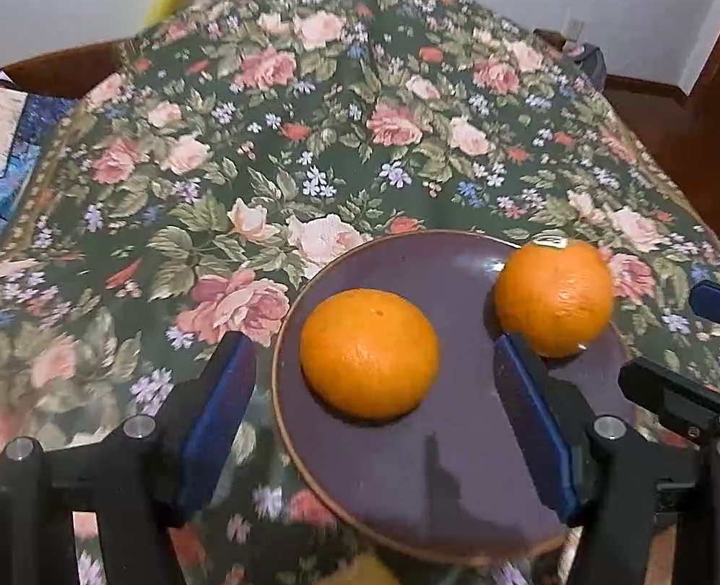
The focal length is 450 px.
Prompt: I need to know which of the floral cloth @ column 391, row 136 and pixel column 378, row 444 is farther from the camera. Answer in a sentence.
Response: The floral cloth @ column 391, row 136 is further away.

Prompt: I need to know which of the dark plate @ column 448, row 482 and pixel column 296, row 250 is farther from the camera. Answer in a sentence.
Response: Pixel column 296, row 250 is further away.

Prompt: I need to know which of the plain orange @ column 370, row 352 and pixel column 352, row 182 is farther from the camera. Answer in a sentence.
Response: Pixel column 352, row 182 is further away.

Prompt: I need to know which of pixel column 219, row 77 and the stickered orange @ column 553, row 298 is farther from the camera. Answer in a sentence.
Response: Pixel column 219, row 77 is further away.

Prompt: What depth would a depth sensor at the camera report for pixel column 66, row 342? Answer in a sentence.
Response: The camera is 7.5 in from pixel column 66, row 342.

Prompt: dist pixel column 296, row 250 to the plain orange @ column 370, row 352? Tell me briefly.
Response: Close to 4.4 in.

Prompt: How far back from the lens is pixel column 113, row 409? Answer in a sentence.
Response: The camera is 7.3 in from pixel column 113, row 409.

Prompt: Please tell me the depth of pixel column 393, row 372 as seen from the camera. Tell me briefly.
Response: Depth: 7.3 in.

